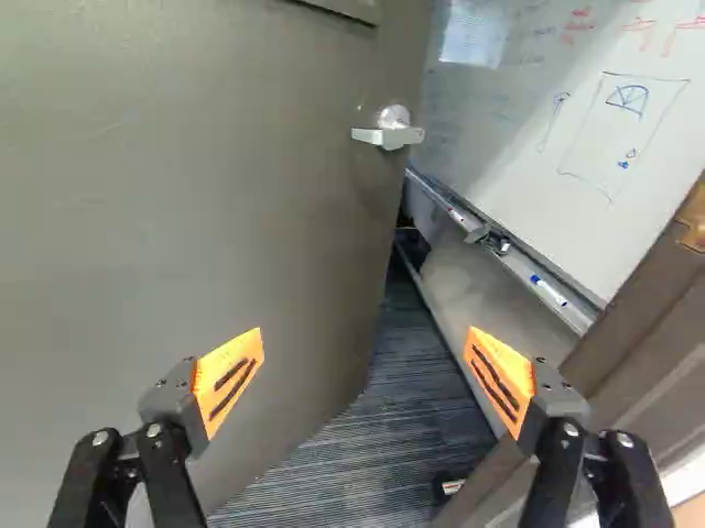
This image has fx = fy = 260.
[request] How far does the spot at (510, 382) lie from the point of view of this shot?
a. 3 in b. 5 in
[reply] b
[request] Identify the one closer to the camera: the spot at (109, 364) or the spot at (651, 408).
a. the spot at (109, 364) b. the spot at (651, 408)
[reply] b
[request] What's the depth to the spot at (107, 178)?
a. 11 in b. 7 in c. 18 in d. 29 in
[reply] a
[request] Compare the spot at (228, 41) with the spot at (112, 70): which one is closer to the camera?
a. the spot at (228, 41) b. the spot at (112, 70)
[reply] b
